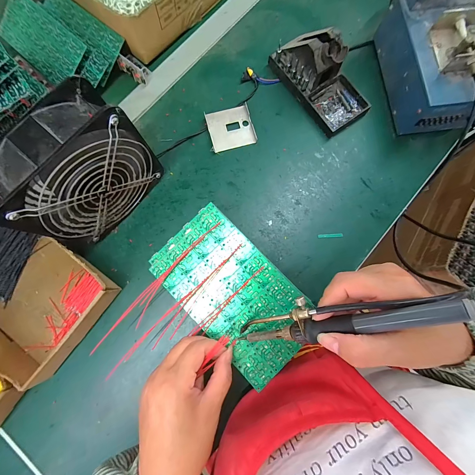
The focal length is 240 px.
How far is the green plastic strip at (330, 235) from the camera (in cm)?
34.4
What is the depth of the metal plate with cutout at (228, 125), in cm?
36.8
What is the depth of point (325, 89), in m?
0.311
